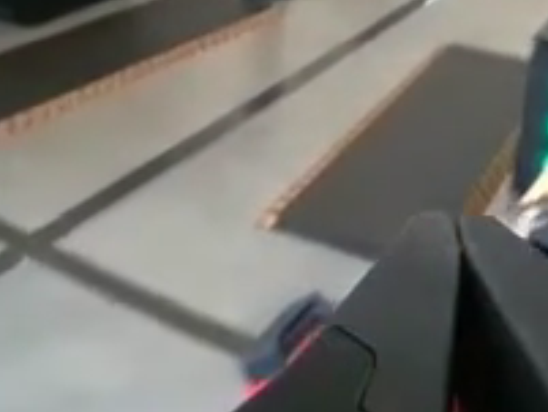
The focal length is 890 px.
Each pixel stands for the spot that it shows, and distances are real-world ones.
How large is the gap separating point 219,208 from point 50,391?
71.8 cm

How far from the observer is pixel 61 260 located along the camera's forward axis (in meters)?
2.177

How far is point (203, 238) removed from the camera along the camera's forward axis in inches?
88.93

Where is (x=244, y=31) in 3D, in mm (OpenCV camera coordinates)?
(-111, -681, 3420)

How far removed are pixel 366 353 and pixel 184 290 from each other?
2024mm

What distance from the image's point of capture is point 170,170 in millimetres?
2531

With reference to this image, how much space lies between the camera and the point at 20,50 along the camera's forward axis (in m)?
3.200

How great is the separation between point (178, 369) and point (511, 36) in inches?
87.26

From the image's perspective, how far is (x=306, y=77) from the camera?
3.097m

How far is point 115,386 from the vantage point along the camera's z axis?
182.4 cm

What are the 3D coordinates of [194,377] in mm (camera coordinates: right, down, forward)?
(-150, 337, 1847)

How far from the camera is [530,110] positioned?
230.4 cm

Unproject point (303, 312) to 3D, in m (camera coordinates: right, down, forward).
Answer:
(0.052, 0.164, 1.431)

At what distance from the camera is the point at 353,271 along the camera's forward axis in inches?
84.63

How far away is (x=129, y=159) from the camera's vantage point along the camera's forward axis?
2589 mm

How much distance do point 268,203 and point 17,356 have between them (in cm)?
77.4

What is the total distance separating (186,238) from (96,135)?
61.1 cm
